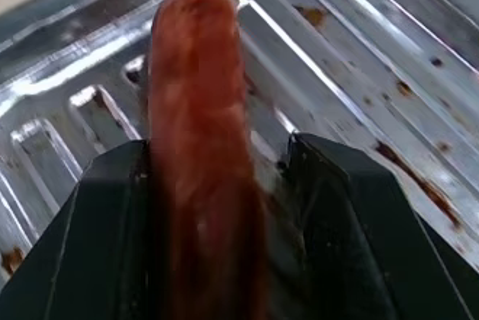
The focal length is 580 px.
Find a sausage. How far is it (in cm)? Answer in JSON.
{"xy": [196, 93], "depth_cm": 9.0}
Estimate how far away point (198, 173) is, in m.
0.082
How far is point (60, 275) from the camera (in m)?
0.063
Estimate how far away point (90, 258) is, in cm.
6.5
